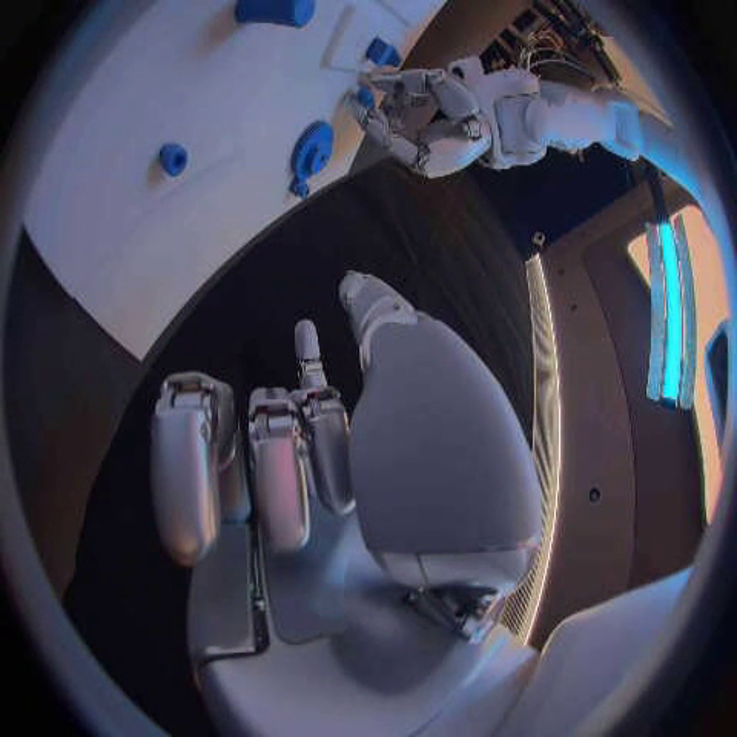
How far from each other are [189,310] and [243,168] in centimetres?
13.6

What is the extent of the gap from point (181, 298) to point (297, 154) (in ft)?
0.563

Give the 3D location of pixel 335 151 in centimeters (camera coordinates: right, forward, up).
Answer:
(-4.1, 23.6, 25.1)

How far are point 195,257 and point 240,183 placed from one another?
7.0 centimetres

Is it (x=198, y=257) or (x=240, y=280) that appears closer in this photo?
(x=198, y=257)

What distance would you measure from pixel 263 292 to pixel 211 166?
0.150 metres

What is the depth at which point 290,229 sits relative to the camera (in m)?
0.269

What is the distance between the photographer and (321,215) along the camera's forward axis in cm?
30.7

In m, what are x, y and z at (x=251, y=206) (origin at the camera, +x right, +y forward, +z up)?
(-0.121, 0.177, 0.138)

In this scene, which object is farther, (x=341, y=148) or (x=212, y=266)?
(x=341, y=148)

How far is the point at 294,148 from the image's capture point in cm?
16.5

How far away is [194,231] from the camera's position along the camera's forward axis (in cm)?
12.8

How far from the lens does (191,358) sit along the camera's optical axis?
0.185 meters

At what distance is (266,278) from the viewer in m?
0.246

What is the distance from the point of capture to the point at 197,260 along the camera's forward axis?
15.2cm

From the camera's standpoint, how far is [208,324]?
198 mm

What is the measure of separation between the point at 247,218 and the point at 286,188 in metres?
0.059

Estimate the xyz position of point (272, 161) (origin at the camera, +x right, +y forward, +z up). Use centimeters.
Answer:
(-9.1, 15.6, 16.4)

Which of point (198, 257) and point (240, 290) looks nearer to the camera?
point (198, 257)

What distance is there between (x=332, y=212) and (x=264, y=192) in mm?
166

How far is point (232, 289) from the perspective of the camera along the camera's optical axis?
0.217m
